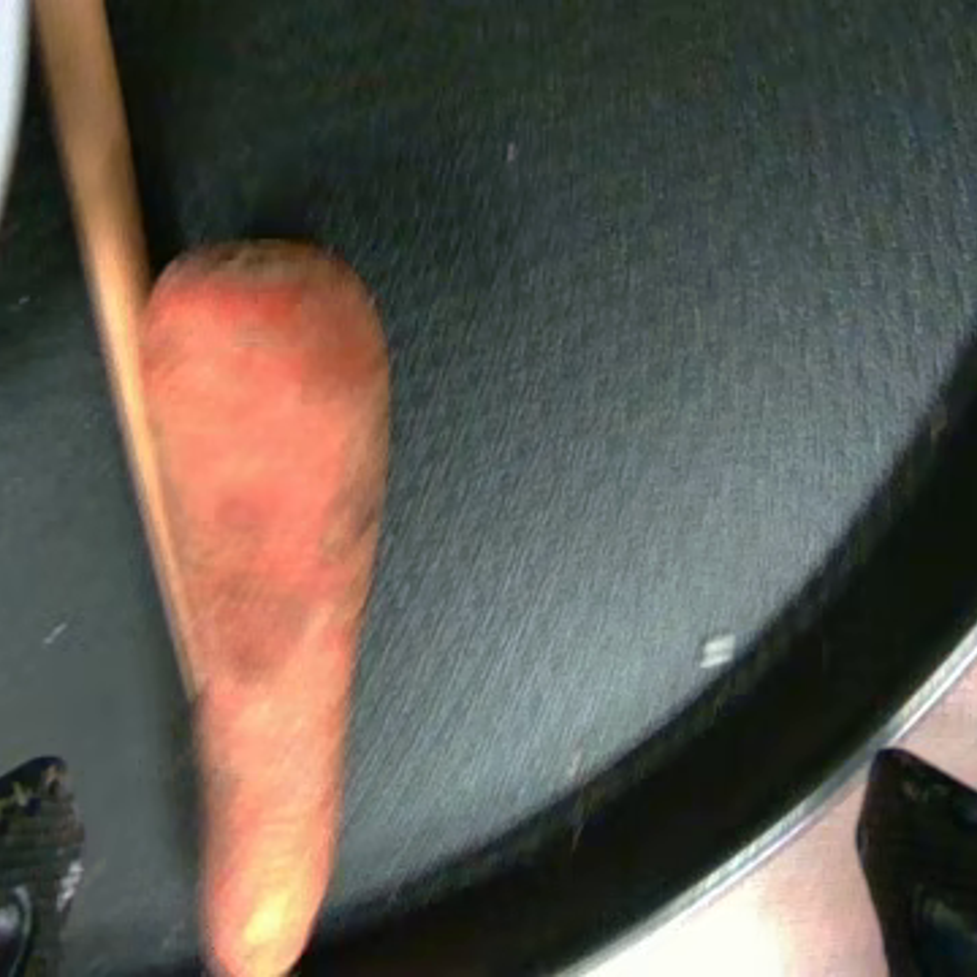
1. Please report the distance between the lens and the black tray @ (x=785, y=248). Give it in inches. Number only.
5.8
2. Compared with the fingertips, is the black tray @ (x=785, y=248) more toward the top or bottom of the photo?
top
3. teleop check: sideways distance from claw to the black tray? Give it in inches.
right: 2.1
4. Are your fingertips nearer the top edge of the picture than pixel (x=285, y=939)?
yes
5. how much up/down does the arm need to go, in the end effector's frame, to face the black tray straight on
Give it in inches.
up: 1.7
